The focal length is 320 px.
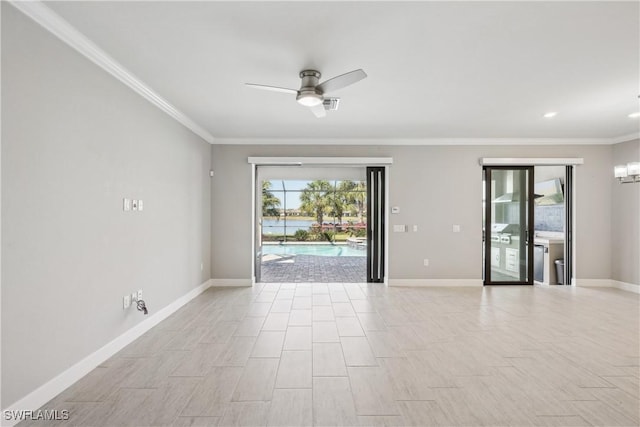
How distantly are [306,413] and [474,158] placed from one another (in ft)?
16.9

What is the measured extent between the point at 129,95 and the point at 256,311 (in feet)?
9.41

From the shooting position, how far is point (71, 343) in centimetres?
238

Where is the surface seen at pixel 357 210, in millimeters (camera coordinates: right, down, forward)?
(1575, -126, 13312)

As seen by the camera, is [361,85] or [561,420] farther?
[361,85]

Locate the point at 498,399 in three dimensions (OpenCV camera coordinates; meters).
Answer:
(1.24, 1.29, 2.21)

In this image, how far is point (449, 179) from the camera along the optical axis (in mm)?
5684

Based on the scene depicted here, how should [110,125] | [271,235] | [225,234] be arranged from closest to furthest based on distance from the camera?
[110,125]
[225,234]
[271,235]

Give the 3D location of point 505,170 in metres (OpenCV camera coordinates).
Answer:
(3.37, -0.78, 5.76)

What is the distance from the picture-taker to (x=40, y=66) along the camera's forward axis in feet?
6.92

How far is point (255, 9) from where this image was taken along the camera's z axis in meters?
2.06

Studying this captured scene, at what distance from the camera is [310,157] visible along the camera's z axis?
5641 millimetres

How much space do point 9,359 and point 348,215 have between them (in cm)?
1192

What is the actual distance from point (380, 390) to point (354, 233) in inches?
441

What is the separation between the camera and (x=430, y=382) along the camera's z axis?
7.95 ft

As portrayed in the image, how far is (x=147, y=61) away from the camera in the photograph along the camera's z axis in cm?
279

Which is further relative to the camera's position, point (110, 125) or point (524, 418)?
point (110, 125)

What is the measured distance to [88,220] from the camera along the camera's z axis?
2.56 meters

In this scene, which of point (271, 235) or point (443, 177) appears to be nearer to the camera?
point (443, 177)

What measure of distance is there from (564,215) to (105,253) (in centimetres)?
713

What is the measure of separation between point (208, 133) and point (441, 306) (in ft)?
14.7

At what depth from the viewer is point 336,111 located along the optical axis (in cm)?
416

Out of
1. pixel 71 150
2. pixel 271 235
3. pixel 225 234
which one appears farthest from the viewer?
pixel 271 235
